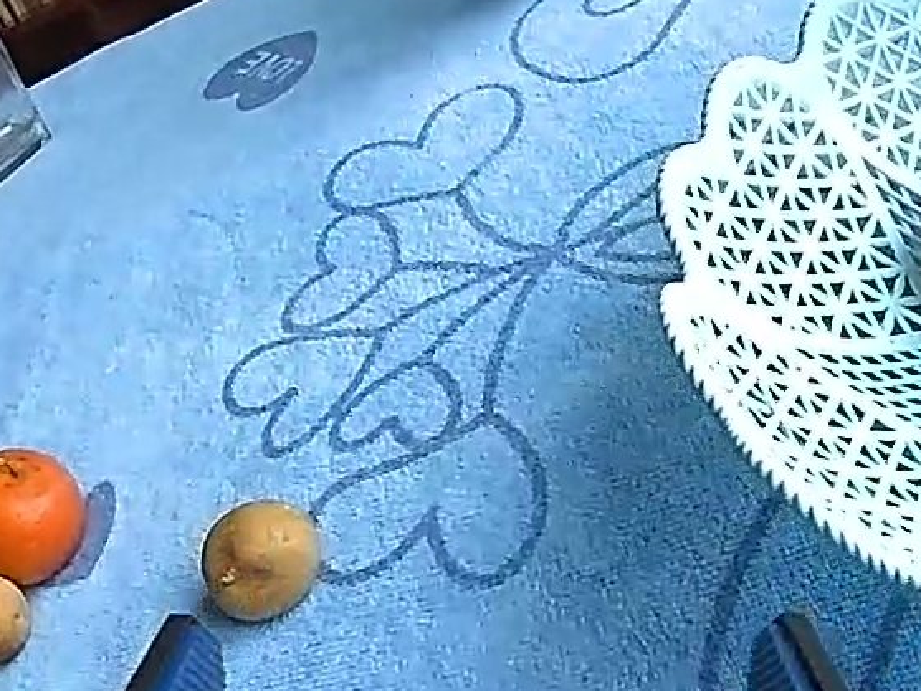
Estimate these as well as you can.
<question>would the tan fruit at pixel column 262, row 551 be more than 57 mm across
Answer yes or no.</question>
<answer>no</answer>
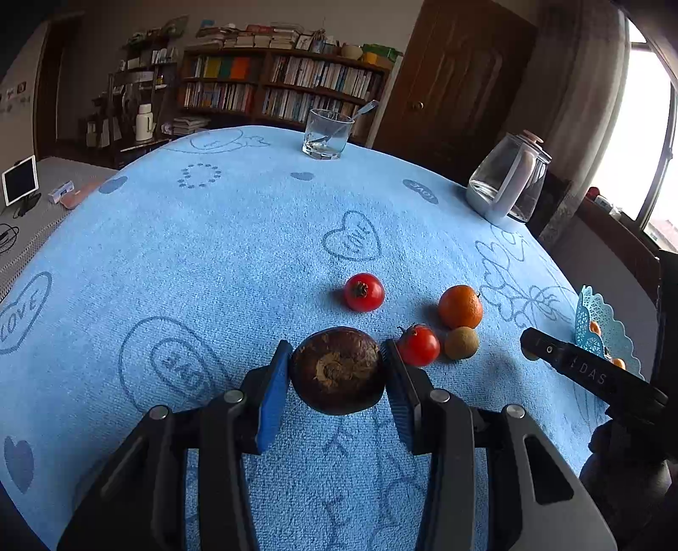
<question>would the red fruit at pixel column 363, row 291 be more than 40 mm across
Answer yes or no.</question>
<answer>no</answer>
